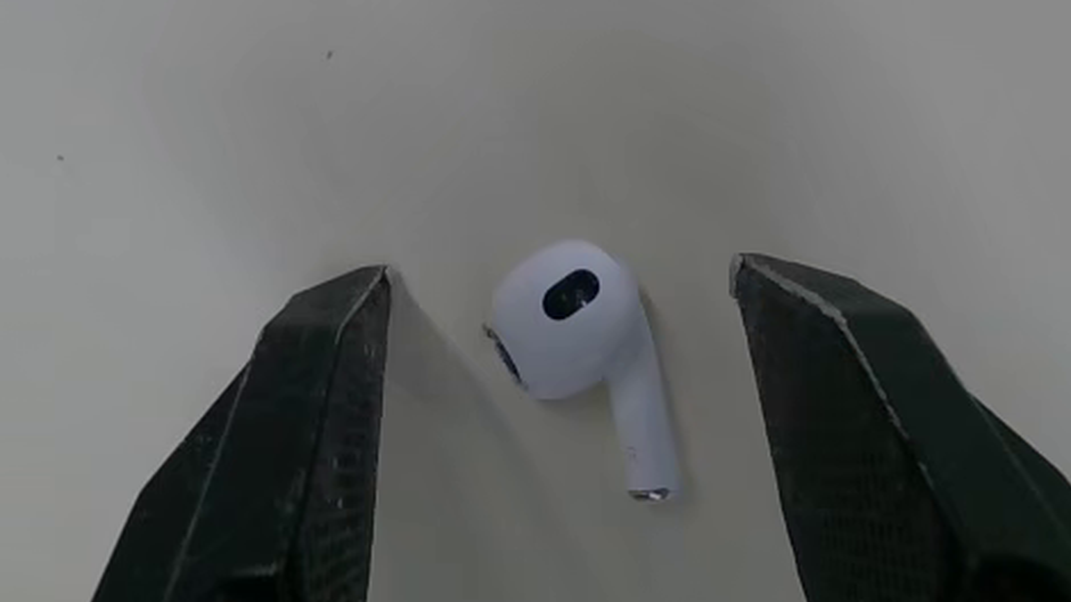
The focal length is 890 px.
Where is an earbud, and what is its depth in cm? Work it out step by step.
Position in the image: (570, 324)
Edges: (534, 255), (664, 498)
Apparent span = sqrt((664 - 534)^2 + (498 - 255)^2) = 276 px
Physical span: about 3.1 cm
Distance = focal length * physical span / apparent span = 890 * 3.1 / 276 = 10.0 cm
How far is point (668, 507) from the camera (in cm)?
10.2
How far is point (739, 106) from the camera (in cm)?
10.7
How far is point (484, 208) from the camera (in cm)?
10.1
